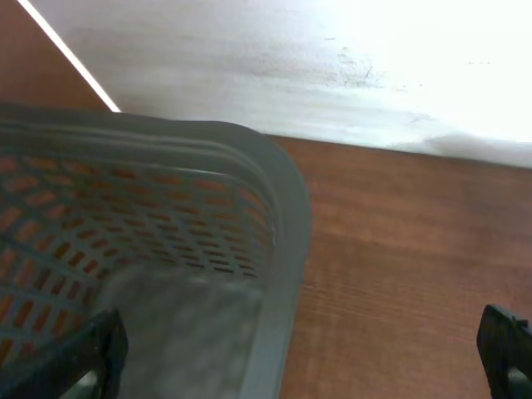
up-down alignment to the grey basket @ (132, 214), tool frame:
Down 85 mm
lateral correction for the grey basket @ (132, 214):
Left 159 mm
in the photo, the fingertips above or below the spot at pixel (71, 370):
Above
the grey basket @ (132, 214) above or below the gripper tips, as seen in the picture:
Above
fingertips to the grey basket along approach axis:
220 mm
